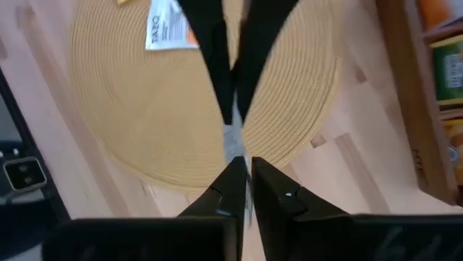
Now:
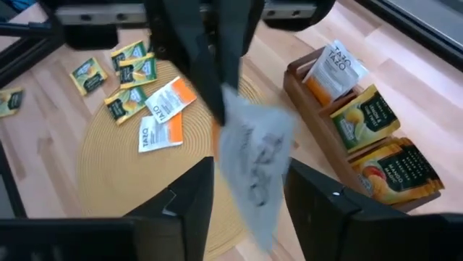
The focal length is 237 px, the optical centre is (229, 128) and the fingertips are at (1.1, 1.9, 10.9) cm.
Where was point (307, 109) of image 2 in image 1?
[405, 29]
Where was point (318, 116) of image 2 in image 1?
[422, 41]
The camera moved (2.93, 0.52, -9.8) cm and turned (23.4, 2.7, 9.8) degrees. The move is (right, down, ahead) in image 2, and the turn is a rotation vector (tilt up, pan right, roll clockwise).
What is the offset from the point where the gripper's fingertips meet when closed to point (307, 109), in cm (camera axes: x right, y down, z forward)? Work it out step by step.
Match in image 1: (405, 29)
Lens distortion: small
Without the rotation = (405, 29) rotated by (-23.4, -2.7, -9.8) degrees = (364, 108)
Parallax in x = 364 - 307 = 57 px
Pixels from centre = 364 - 229 = 135 px
Depth = (focal length * move right - pixels from centre * move ahead) / parallax = (237 * 2.93 - 135 * (-9.8)) / 57 = (694.41 - (-1323)) / 57 = 2017.41 / 57 = 35.4 cm
Right of the camera = (x - centre x) * depth / focal length = (307 - 229) * 35.4 / 237 = 11.7 cm
Down from the camera = (y - centre y) * depth / focal length = (109 - 128) * 35.4 / 237 = -2.8 cm
From the fingertips = (right, down, depth) - fingertips = (11.7, -2.8, 35.4) - (1.1, 1.9, 10.9) = (10.6, -4.7, 24.5) cm
If I closed now, would that point be between the fingertips? no
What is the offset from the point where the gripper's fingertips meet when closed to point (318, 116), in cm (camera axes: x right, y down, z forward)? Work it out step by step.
Match in image 1: (422, 41)
Lens distortion: small
Without the rotation = (422, 41) rotated by (-23.4, -2.7, -9.8) degrees = (382, 115)
Parallax in x = 382 - 318 = 64 px
Pixels from centre = 382 - 229 = 153 px
Depth = (focal length * move right - pixels from centre * move ahead) / parallax = (237 * 2.93 - 153 * (-9.8)) / 64 = (694.41 - (-1499.4)) / 64 = 2193.81 / 64 = 34.3 cm
Right of the camera = (x - centre x) * depth / focal length = (318 - 229) * 34.3 / 237 = 12.9 cm
Down from the camera = (y - centre y) * depth / focal length = (116 - 128) * 34.3 / 237 = -1.7 cm
From the fingertips = (right, down, depth) - fingertips = (12.9, -1.7, 34.3) - (1.1, 1.9, 10.9) = (11.8, -3.6, 23.4) cm
If I closed now, would that point be between the fingertips? no
